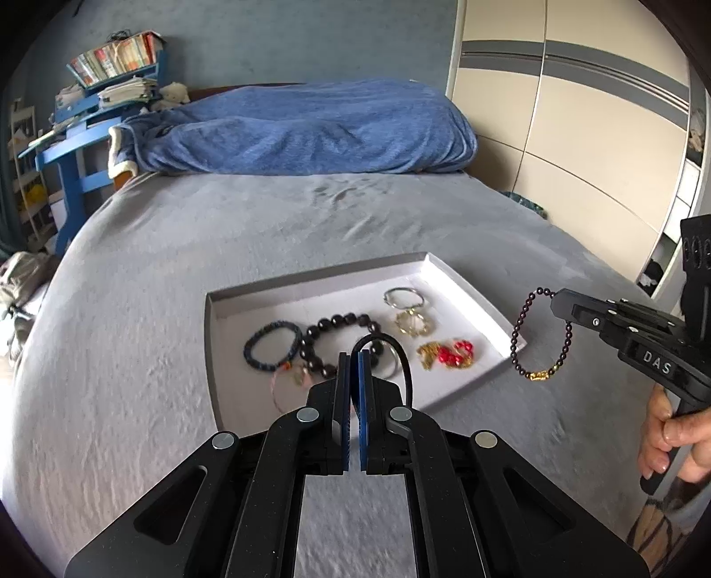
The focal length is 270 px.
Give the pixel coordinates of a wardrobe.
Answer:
[577,133]

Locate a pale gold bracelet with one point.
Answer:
[413,323]

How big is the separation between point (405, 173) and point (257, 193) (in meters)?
0.562

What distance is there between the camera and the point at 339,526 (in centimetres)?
14.1

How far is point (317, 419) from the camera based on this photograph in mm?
73

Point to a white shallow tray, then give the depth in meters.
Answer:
[266,311], 0.301 meters

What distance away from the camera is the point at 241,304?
288mm

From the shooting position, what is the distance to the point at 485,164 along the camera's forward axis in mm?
1502

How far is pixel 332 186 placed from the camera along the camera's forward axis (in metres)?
0.702

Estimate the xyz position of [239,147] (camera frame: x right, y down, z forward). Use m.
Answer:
(-0.387, -0.489, 0.765)

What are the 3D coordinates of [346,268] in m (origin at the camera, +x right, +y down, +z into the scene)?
(-0.011, -0.030, 0.330)

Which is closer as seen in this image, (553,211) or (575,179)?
(575,179)

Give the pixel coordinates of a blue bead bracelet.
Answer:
[271,348]

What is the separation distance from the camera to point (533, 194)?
4.036ft

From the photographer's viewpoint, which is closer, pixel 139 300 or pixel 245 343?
pixel 245 343

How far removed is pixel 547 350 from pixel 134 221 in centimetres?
79.7

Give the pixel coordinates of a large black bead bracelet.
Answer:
(342, 323)

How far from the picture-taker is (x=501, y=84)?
1.161 m

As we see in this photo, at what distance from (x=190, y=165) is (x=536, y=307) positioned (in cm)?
100.3

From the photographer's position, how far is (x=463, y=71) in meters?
1.401

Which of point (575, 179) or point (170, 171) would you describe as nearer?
point (170, 171)

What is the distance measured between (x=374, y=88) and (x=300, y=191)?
30.48 inches

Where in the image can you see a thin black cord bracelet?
[402, 355]
